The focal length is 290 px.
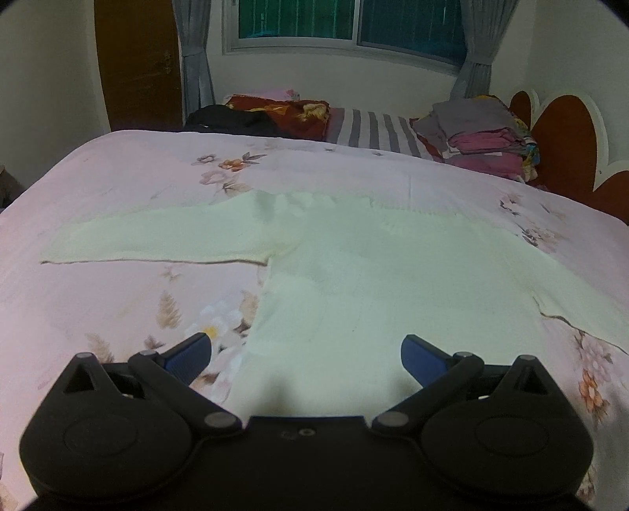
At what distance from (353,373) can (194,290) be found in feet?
0.630

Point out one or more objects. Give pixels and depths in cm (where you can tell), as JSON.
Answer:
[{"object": "dark window", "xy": [346, 23]}, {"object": "pink floral bedsheet", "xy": [117, 181], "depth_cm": 46.1}, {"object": "red scalloped headboard", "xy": [562, 133]}, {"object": "brown wooden door", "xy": [137, 63], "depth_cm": 151.0}]

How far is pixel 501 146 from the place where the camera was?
1099 mm

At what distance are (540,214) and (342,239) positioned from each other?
480mm

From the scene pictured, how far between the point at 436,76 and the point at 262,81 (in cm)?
116.5

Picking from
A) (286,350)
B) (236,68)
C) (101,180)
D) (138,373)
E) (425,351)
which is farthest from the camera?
(236,68)

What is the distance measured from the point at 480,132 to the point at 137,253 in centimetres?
148.9

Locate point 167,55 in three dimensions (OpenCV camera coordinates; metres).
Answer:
(-1.003, -1.499, 1.491)

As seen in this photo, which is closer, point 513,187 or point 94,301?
point 94,301

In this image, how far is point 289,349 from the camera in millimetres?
267

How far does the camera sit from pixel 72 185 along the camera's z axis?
1.468 feet

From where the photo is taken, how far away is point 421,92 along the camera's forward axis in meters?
1.578

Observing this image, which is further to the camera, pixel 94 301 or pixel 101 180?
pixel 101 180

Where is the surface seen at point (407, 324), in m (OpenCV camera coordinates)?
(0.105, 0.062, 0.291)

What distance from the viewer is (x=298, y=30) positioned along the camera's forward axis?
143.5 centimetres

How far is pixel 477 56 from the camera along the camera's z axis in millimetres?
1246

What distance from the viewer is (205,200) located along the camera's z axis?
1.423ft

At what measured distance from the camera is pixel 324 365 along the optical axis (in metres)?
0.257
